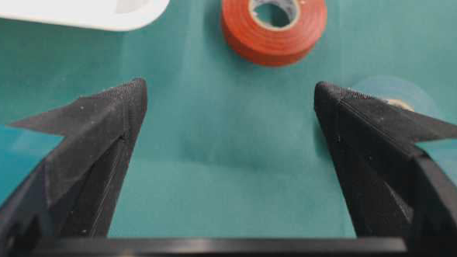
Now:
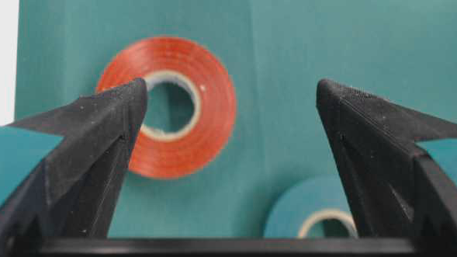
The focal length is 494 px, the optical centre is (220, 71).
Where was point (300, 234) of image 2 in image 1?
hidden
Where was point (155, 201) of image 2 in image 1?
[255, 80]
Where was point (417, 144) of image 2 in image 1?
on the gripper
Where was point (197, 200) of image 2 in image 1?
[287, 86]
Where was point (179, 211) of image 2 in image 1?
[272, 90]
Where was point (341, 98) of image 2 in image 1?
on the gripper
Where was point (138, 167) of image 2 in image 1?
[250, 44]
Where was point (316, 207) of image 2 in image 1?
[383, 98]
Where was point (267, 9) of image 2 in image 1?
out of view
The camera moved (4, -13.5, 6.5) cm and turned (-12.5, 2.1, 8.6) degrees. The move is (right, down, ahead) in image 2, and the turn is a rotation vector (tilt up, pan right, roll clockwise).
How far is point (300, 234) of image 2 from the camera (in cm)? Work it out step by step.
Match in image 1: hidden, so can't triangulate
Depth ≈ 24.5 cm
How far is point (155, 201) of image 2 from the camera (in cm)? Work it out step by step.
Match in image 1: (255, 80)
Lens distortion: small
Corrected for the turn = (255, 80) rotated by (12.5, -2.1, -8.6) degrees = (230, -33)
Parallax in y = -33 - 201 = -234 px
Pixels from centre = -33 - 71 = -104 px
Depth = (focal length × move down - pixels from centre × move ahead) / parallax = (494 × (-13.5) - (-104) × 6.5) / (-234) = (-6669 - (-676)) / (-234) = -5993 / (-234) = 25.6 cm
